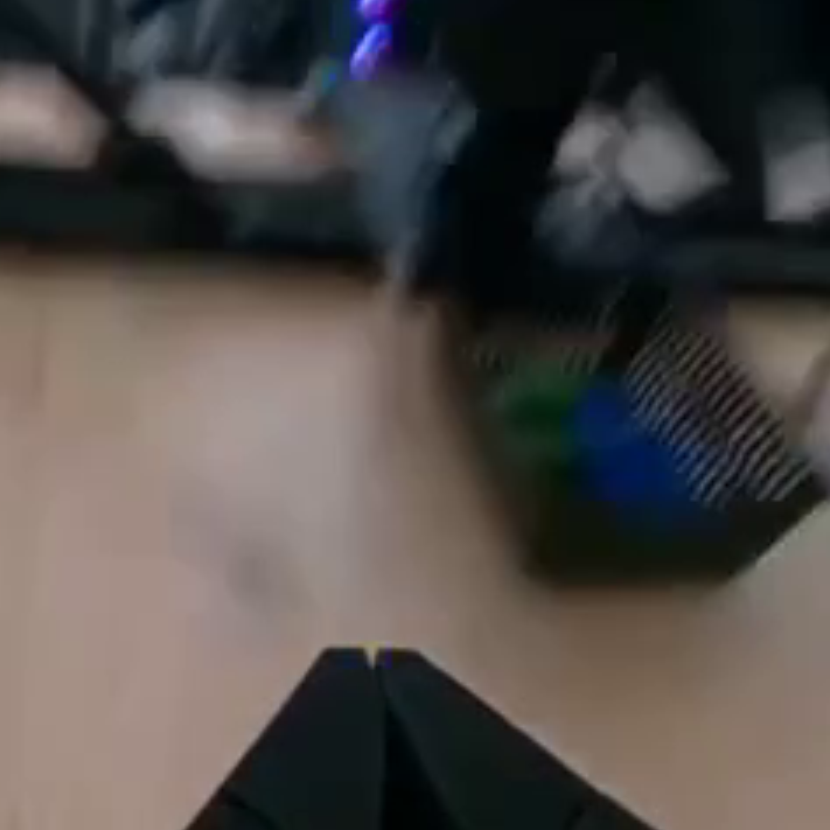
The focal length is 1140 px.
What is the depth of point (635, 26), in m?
0.247
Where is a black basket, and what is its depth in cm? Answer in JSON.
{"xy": [597, 544], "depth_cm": 38.9}
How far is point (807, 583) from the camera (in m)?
0.421
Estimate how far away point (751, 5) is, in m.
0.225
